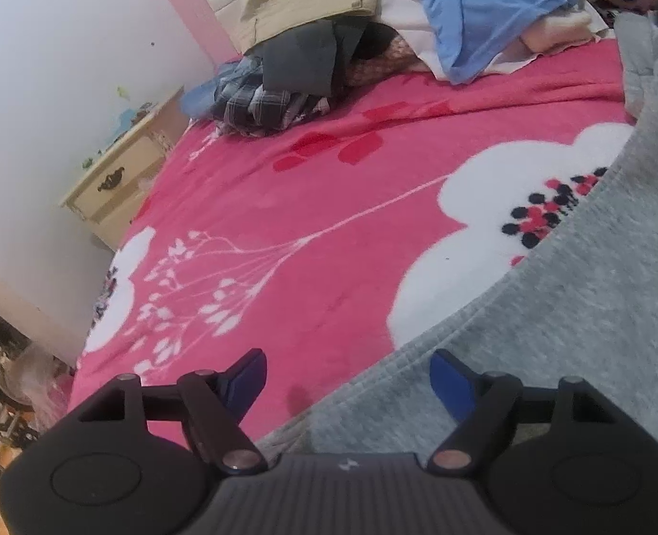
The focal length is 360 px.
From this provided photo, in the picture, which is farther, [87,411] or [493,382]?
[493,382]

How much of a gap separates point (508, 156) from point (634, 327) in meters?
0.15

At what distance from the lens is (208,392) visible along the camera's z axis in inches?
3.41

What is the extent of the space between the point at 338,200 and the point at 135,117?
1134mm

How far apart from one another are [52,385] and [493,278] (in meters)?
1.53

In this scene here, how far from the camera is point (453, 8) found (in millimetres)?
277

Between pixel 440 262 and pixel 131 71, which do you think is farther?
pixel 131 71

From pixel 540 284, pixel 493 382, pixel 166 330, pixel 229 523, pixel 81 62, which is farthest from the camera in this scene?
pixel 81 62

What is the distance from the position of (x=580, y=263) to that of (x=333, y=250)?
154 millimetres

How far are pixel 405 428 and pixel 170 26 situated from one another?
151.1 centimetres

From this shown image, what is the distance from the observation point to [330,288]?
21.9cm

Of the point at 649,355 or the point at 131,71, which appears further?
the point at 131,71

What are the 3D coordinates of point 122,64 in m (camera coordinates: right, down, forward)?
(-0.853, -0.825, 1.117)

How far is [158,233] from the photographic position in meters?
0.40

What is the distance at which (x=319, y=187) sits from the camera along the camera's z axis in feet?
1.00

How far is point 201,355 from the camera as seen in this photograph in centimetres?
23.2

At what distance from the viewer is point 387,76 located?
39.8 cm

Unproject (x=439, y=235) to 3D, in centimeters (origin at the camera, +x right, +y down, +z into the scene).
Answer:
(6.5, -1.9, 20.6)

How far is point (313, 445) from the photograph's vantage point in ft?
0.46

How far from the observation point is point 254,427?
0.18 metres

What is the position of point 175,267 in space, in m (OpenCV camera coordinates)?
(-0.149, 0.000, 0.328)

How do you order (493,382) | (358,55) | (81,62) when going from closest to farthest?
(493,382), (358,55), (81,62)

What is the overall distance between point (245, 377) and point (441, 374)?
6.8 centimetres
